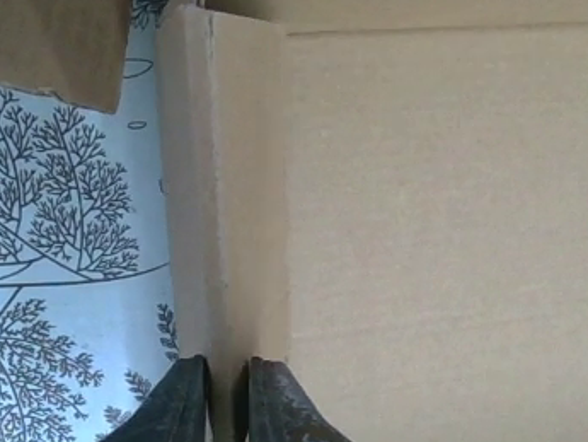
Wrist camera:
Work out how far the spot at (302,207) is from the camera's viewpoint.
The range from the camera to the spot at (302,207) is 19.9 centimeters.

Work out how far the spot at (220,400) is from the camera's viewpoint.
The range from the camera to the spot at (220,400) is 14.1 centimeters.

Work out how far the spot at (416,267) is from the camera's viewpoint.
The range from the camera to the spot at (416,267) is 21.4 centimeters.

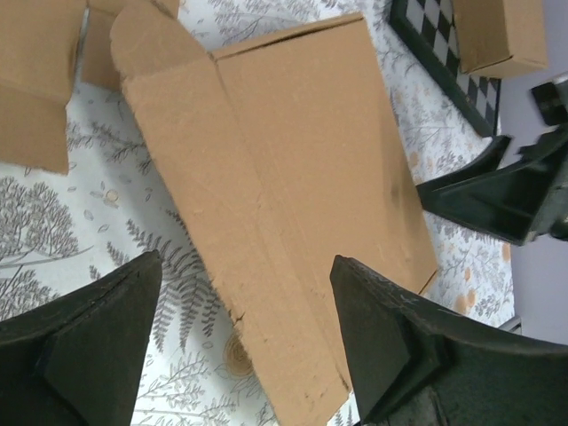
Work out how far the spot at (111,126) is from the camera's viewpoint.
The range from the camera to the spot at (111,126) is 23.8 centimeters.

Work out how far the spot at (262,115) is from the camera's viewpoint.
The range from the camera to the spot at (262,115) is 24.7 centimeters.

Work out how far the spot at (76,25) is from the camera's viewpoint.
The range from the camera to the spot at (76,25) is 22.4 centimeters.

